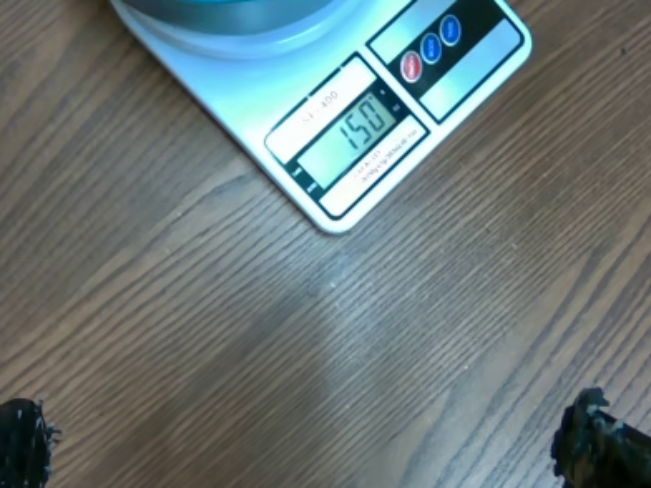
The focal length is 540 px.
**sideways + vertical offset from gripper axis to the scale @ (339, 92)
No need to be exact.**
right by 1 cm / up by 2 cm

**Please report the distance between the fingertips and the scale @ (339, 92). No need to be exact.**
20 cm

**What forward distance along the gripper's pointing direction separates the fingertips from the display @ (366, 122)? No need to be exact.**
20 cm

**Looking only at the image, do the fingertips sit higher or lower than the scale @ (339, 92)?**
lower

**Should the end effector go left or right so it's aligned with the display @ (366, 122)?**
right

